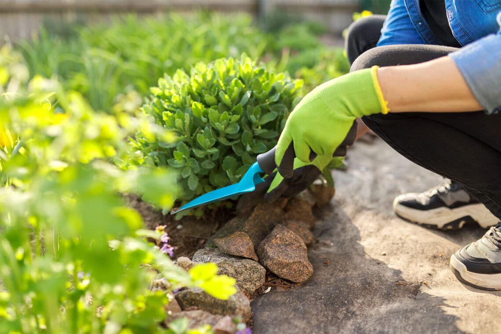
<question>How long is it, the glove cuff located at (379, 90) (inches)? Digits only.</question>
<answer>2.5</answer>
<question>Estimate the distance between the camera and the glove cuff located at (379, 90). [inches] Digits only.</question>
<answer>35.3</answer>
